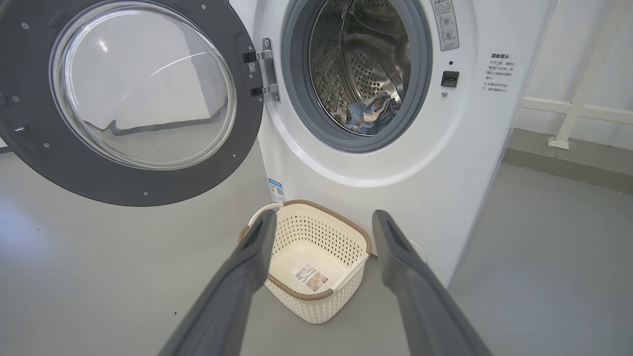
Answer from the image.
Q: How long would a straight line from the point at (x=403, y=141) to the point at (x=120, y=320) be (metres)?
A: 0.718 metres.
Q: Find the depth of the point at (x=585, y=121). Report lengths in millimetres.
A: 851 millimetres.
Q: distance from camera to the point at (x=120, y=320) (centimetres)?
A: 53.2 centimetres.
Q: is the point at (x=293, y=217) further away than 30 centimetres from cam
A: Yes.
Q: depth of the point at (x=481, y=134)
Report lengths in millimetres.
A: 334 millimetres.
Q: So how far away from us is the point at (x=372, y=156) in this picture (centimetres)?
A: 49.5 centimetres.
